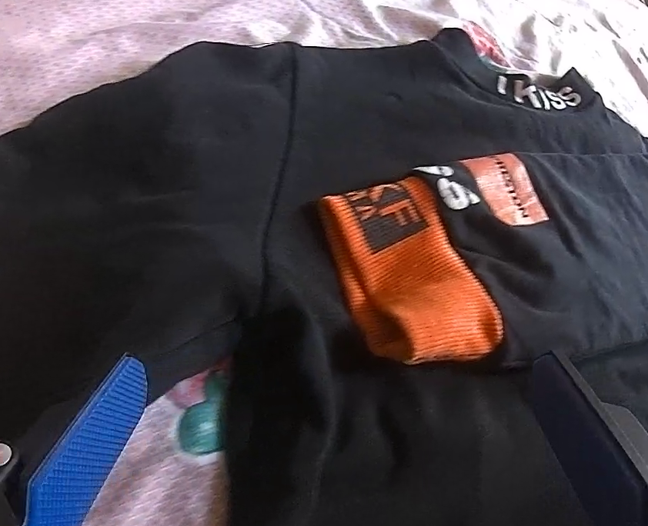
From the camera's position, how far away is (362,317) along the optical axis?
0.626ft

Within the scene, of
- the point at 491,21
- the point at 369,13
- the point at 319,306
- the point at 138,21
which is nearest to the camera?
the point at 319,306

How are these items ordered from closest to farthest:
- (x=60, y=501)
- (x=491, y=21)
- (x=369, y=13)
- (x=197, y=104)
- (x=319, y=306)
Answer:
(x=60, y=501) → (x=319, y=306) → (x=197, y=104) → (x=369, y=13) → (x=491, y=21)

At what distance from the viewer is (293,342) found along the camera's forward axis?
160mm

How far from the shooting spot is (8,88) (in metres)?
0.189

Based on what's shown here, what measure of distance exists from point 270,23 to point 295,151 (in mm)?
115

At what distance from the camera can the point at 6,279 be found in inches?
5.76

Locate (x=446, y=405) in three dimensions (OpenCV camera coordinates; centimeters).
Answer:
(4.8, 5.7, 17.9)

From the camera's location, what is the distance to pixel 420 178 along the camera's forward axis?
217 millimetres

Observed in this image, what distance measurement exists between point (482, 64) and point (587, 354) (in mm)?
200

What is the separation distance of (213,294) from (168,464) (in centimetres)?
6.2

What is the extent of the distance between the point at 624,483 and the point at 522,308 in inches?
5.51

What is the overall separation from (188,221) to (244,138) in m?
0.050

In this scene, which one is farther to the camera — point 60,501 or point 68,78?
point 68,78

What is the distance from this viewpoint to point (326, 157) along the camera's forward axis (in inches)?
8.50

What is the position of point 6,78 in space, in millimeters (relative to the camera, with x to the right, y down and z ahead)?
(-164, -91, 190)

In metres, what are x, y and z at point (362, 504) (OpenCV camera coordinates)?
(0.013, 0.084, 0.150)

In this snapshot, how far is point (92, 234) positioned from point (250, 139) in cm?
8.0

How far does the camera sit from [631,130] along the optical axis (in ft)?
1.096

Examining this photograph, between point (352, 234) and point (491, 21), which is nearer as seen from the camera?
point (352, 234)

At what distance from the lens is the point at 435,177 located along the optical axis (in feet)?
0.713

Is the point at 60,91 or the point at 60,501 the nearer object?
the point at 60,501

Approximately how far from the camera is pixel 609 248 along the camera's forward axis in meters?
0.249
